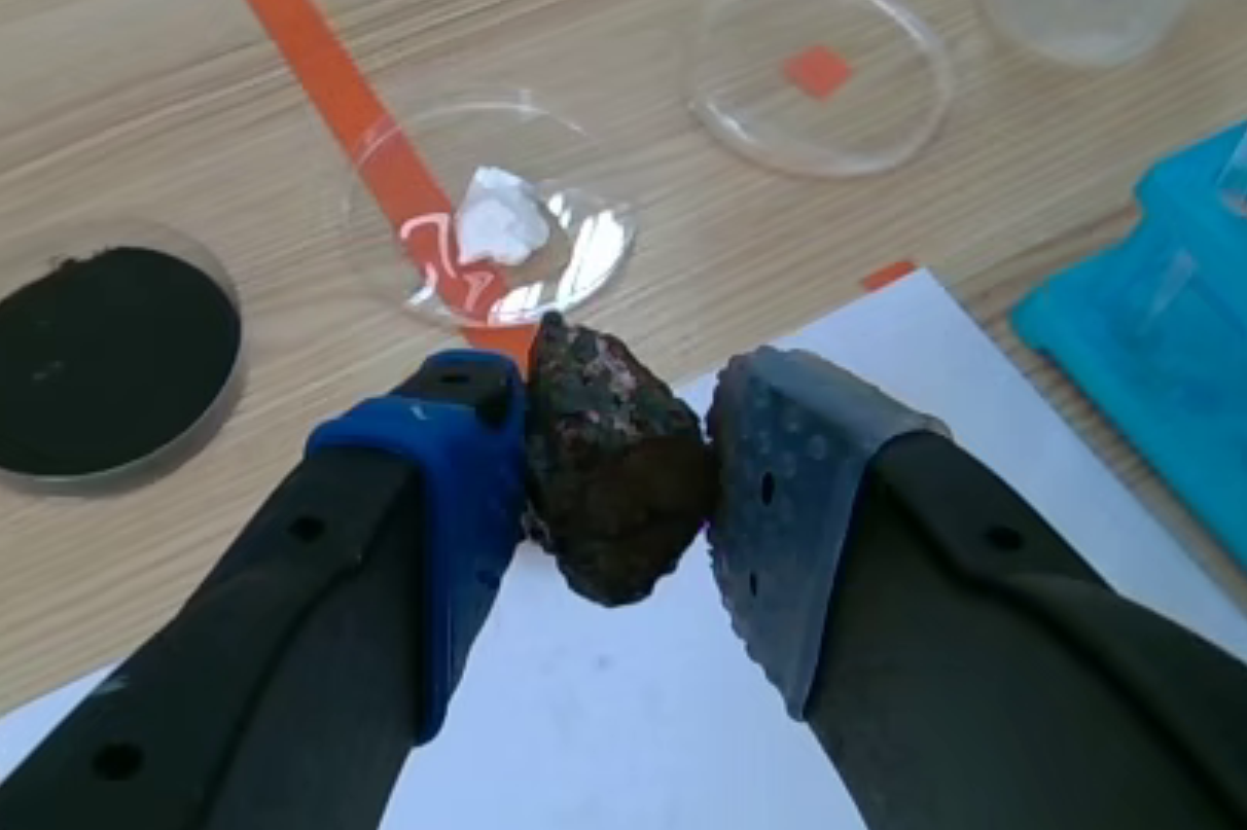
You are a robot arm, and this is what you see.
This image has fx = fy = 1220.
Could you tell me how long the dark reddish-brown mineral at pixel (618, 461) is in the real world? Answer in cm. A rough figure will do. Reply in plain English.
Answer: Approximately 3 centimeters.
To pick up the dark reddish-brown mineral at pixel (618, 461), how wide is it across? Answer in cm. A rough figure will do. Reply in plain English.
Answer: Around 2 centimeters, I'd say.
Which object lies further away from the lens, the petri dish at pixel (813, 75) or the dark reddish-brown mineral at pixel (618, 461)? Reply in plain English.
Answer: The petri dish, I'd say.
